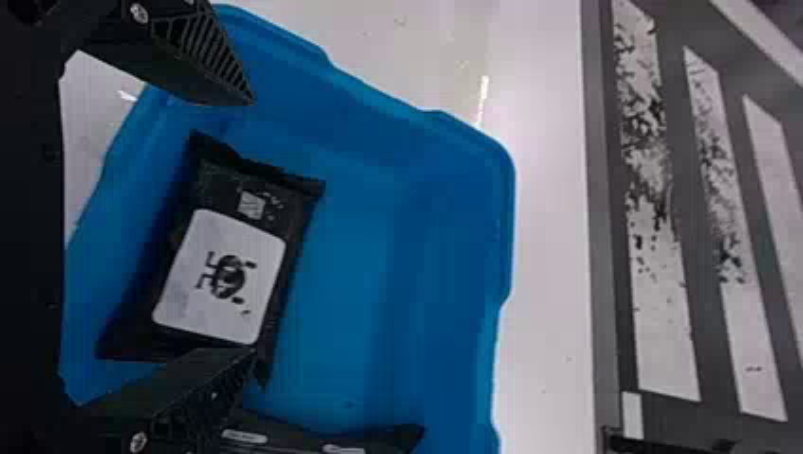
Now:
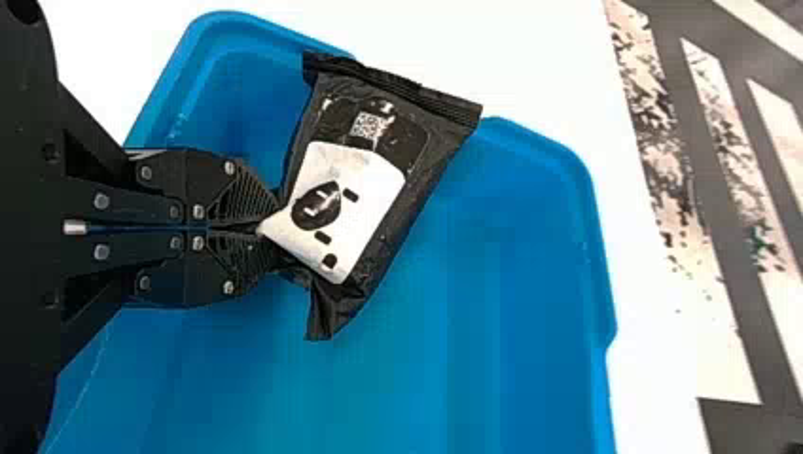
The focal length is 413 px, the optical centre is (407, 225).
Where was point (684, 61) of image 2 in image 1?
[683, 70]
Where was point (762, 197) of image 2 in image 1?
[736, 211]
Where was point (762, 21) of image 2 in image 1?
[767, 39]
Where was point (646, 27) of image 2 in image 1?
[651, 32]
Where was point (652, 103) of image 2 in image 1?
[645, 108]
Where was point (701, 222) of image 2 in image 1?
[673, 228]
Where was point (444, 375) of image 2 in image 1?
[372, 316]
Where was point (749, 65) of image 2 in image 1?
[747, 81]
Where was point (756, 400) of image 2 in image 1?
[696, 398]
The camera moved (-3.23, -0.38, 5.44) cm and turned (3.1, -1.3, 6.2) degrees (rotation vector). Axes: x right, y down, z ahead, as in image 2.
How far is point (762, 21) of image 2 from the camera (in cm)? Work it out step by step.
In image 1: (767, 39)
Lens distortion: small
With the camera's turn undone = (767, 39) rotated by (-3.1, 1.3, -6.2) degrees = (753, 24)
Shift in x = 753 - 762 = -9 px, too small to triangulate
Estimated depth ~ 372.5 cm
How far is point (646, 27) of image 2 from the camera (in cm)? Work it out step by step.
In image 1: (651, 32)
Lens distortion: small
With the camera's turn undone = (651, 32) rotated by (-3.1, 1.3, -6.2) degrees = (636, 31)
Shift in x = 636 - 646 = -10 px
Pixels from centre = 636 - 407 = 229 px
Depth = (focal length * move right - pixels from centre * move ahead) / shift = (413 * (-3.23) - 229 * 5.44) / (-10) = (-1333.99 - 1245.76) / (-10) = -2579.75 / (-10) = 258.0 cm
